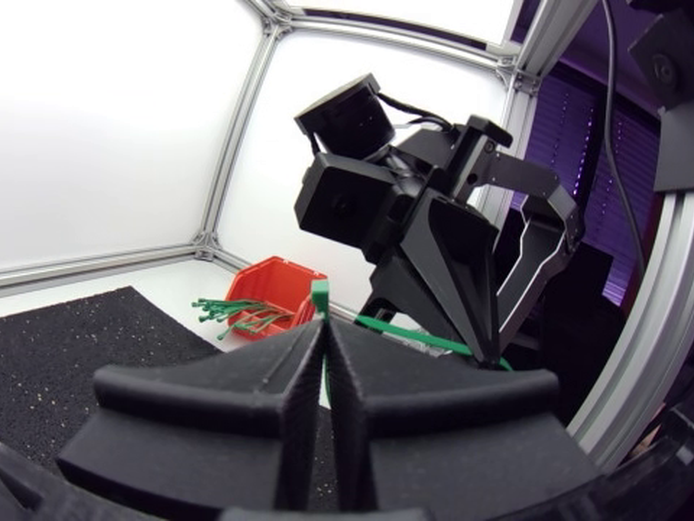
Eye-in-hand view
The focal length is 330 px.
Q: Camera-to-point at x=123, y=320 range in cm? Use a full sentence.
A: The point at x=123, y=320 has a depth from the camera of 47 centimetres.
Q: For this photo, is the point at x=114, y=178 or the point at x=557, y=155 closer to the camera? Use a full sentence.
A: Comparing the point at x=114, y=178 with the point at x=557, y=155, the nearer to the camera is the point at x=114, y=178.
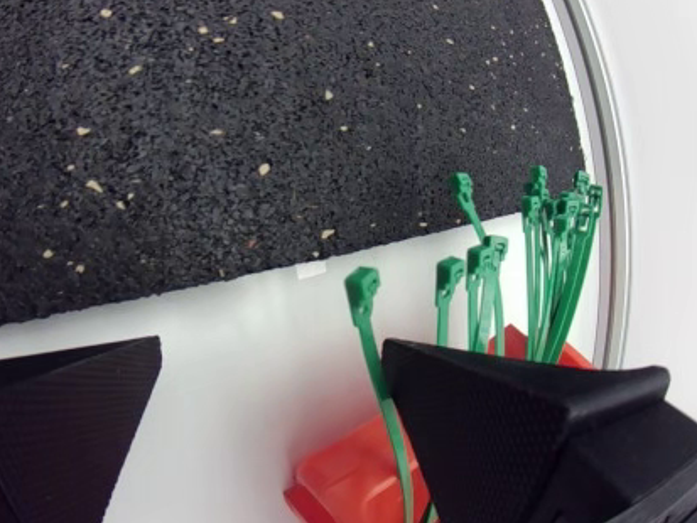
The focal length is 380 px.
Q: Camera-to-box @ x=341, y=495 range in cm? Use a full sentence.
A: The box @ x=341, y=495 has a depth from the camera of 11 centimetres.
Q: For this photo, is the point at x=468, y=78 or the point at x=358, y=186 closer to the camera? Use a full sentence.
A: Comparing the point at x=468, y=78 with the point at x=358, y=186, the nearer to the camera is the point at x=358, y=186.
